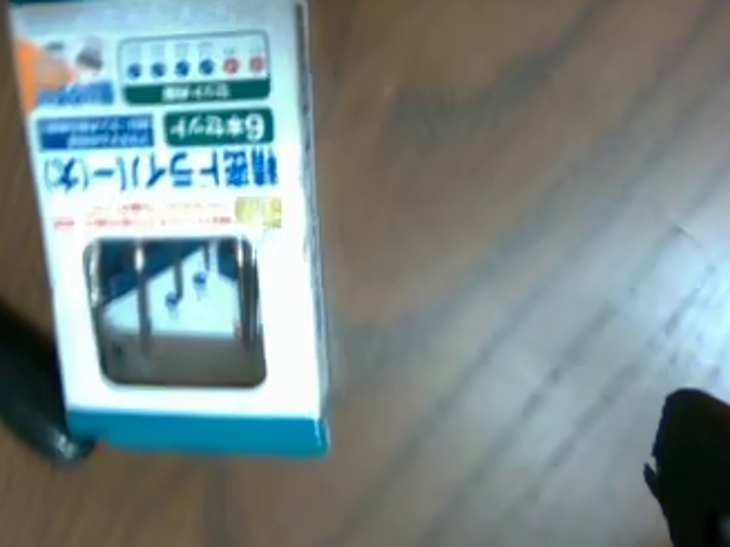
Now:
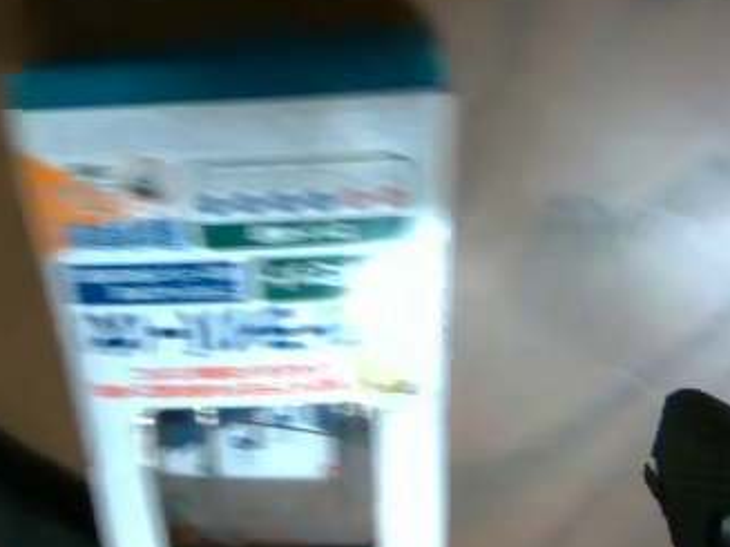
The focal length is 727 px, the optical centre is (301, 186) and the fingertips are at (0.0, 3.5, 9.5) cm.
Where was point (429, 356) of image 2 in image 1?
[292, 195]
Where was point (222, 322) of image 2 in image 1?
[140, 164]
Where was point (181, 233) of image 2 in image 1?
[113, 93]
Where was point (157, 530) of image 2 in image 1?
[94, 351]
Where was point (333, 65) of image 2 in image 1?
out of view
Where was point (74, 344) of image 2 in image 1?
[40, 186]
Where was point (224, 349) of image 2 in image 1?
[142, 187]
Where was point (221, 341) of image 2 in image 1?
[140, 180]
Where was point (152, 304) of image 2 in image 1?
[92, 149]
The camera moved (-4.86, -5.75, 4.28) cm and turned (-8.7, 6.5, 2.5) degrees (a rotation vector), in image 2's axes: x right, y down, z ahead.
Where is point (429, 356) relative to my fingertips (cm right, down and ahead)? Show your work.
Match in image 1: (292, 195)
Lens distortion: small
With the camera's turn undone = (292, 195) rotated by (8.7, -6.5, -2.5) degrees = (206, 86)
Parallax in y = 86 - 356 = -270 px
Pixels from centre = 86 - 186 = -100 px
Depth = (focal length · move down - pixels from centre · move ahead) / parallax = (727 · (-5.75) - (-100) · 4.28) / (-270) = (-4180.25 - (-428)) / (-270) = -3752.25 / (-270) = 13.9 cm
Right of the camera = (x - centre x) · depth / focal length = (429 - 301) · 13.9 / 727 = 2.4 cm
Down from the camera = (y - centre y) · depth / focal length = (356 - 186) · 13.9 / 727 = 3.3 cm
Offset = (right, down, depth) - fingertips = (2.4, 3.3, 13.9) - (0.0, 3.5, 9.5) = (2.4, -0.2, 4.4) cm
Between the fingers? no
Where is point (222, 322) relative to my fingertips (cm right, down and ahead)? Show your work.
Match in image 1: (140, 164)
Lens distortion: small
With the camera's turn undone = (140, 164) rotated by (8.7, -6.5, -2.5) degrees = (44, 59)
Parallax in y = 59 - 322 = -263 px
Pixels from centre = 59 - 186 = -127 px
Depth = (focal length · move down - pixels from centre · move ahead) / parallax = (727 · (-5.75) - (-127) · 4.28) / (-263) = (-4180.25 - (-543.56)) / (-263) = -3636.69 / (-263) = 13.8 cm
Right of the camera = (x - centre x) · depth / focal length = (222 - 301) · 13.8 / 727 = -1.5 cm
Down from the camera = (y - centre y) · depth / focal length = (322 - 186) · 13.8 / 727 = 2.6 cm
Offset = (right, down, depth) - fingertips = (-1.5, 2.6, 13.8) - (0.0, 3.5, 9.5) = (-1.5, -0.9, 4.3) cm
Between the fingers? no
